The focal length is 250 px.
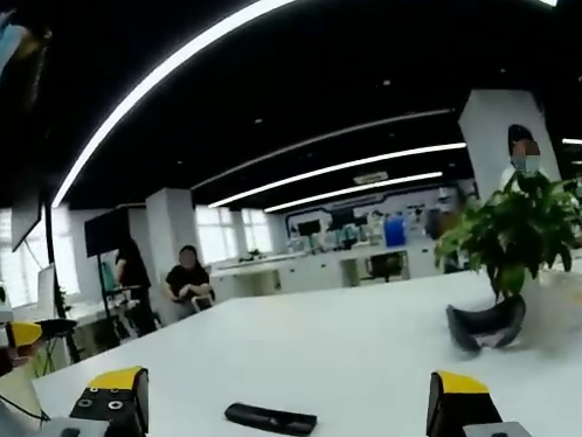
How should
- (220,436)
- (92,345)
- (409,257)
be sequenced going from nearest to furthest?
1. (220,436)
2. (92,345)
3. (409,257)

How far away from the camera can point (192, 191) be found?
13.500 ft

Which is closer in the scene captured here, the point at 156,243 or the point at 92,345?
the point at 92,345

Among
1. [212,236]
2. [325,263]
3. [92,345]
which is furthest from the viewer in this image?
[212,236]

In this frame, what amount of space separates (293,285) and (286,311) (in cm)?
190.3

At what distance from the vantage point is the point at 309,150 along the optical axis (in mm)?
3877

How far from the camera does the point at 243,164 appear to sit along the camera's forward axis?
385.8 centimetres

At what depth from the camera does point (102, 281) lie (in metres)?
1.46

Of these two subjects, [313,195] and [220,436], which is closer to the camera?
[220,436]

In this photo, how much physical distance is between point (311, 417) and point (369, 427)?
84mm

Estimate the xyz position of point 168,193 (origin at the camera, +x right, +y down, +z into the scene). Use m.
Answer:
(-1.926, -0.449, 3.575)

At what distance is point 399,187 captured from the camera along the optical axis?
4.73 meters

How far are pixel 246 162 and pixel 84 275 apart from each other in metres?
3.04

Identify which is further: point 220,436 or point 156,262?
point 156,262

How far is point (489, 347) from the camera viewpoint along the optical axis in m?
0.30

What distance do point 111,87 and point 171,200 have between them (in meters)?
2.31

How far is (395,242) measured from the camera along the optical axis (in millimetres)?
2783

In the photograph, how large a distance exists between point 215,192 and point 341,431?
4.84 meters

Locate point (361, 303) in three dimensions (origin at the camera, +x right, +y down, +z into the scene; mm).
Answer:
(254, 297, 816)

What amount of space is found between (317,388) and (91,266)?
12.328 ft

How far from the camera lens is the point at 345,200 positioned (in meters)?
5.13

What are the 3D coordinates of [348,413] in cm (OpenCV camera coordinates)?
(8.6, 27.3, 26.3)

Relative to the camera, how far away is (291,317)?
816 millimetres
